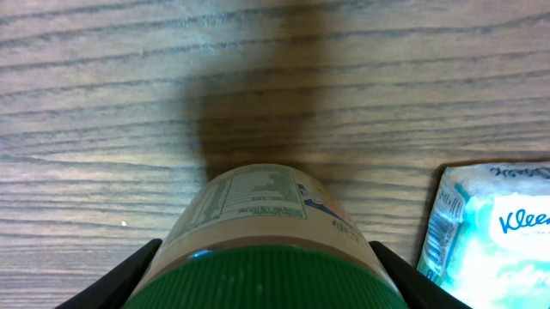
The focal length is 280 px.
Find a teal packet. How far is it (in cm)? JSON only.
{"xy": [485, 252], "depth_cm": 10.7}
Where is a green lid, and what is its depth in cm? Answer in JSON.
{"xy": [251, 277], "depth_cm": 5.5}
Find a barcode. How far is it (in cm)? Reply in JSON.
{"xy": [440, 227], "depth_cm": 12.0}
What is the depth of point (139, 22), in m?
0.091
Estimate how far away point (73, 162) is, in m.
0.117
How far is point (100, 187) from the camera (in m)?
0.123
